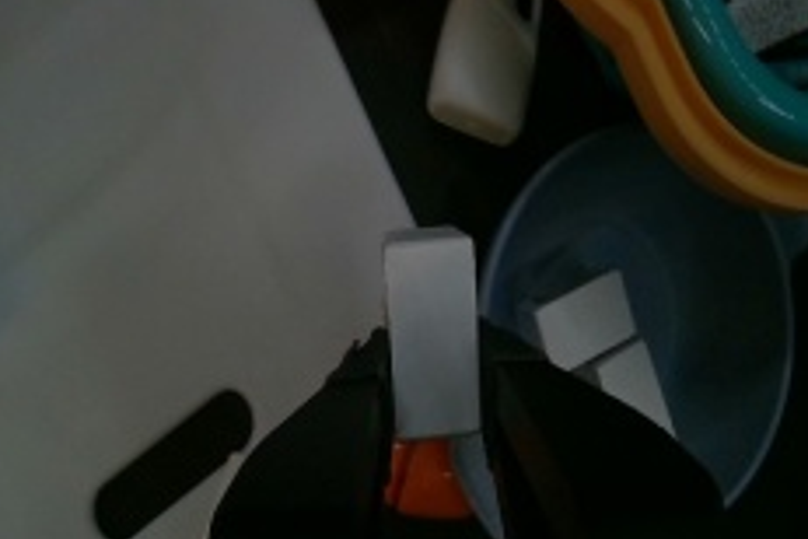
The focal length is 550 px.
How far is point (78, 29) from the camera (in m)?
0.233
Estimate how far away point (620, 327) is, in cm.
19.5
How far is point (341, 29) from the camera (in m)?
0.234
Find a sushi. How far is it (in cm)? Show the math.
Pixel: (428, 316)
Endpoints: (390, 335), (478, 331)
Size in pixels = sqrt((478 - 390)**2 + (335 - 331)**2) = 88 px
True size ~ 1.9 cm
Depth = focal length * true size / size in pixels = 550 * 1.9 / 88 = 11.9 cm
